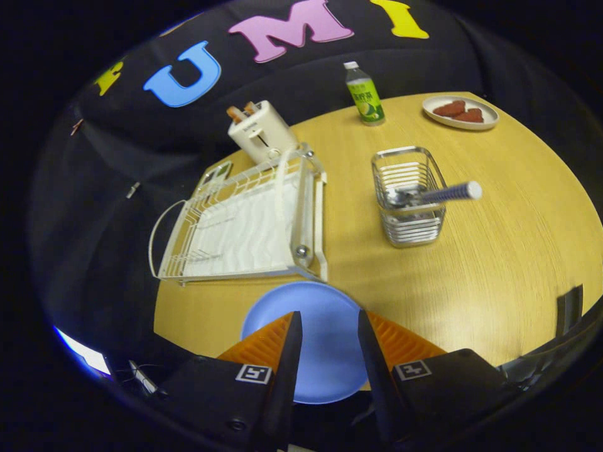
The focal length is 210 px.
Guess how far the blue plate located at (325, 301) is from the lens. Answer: 0.233 m.
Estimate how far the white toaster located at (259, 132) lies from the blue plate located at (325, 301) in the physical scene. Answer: 0.396 m.
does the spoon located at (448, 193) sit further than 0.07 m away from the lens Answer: Yes.
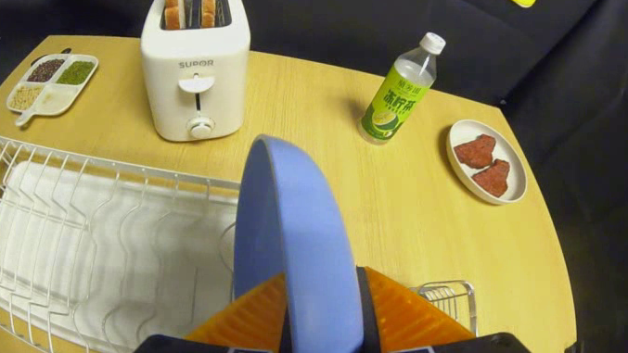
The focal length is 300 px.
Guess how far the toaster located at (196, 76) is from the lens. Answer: 0.269 m.
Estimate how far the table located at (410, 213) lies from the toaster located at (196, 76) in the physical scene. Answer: 0.322 m.
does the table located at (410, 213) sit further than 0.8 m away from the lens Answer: No.
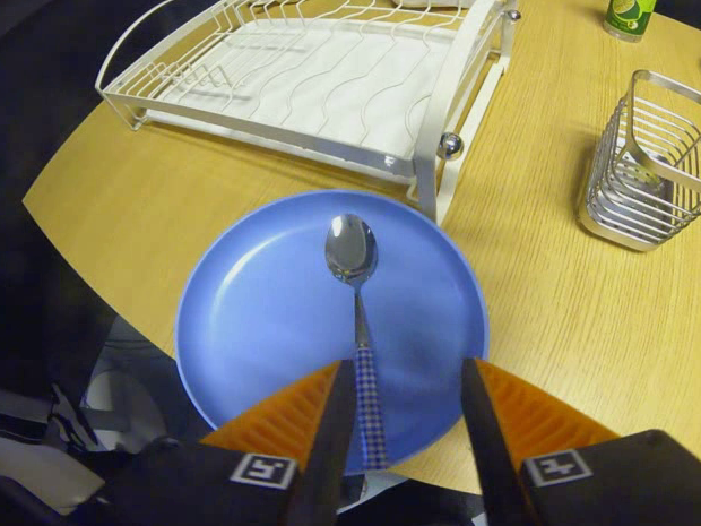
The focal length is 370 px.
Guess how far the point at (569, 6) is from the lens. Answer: 0.330 m.
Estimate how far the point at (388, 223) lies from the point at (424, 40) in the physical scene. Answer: 0.258 m.
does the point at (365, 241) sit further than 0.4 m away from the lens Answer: No.
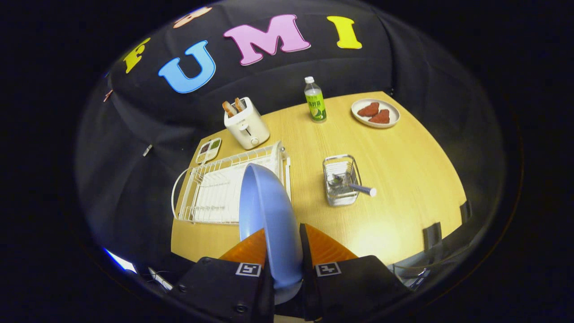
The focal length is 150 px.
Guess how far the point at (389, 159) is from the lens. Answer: 0.349 m.
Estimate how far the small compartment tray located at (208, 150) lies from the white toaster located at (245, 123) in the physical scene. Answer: 0.328 m.
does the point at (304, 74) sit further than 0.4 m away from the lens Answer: Yes.
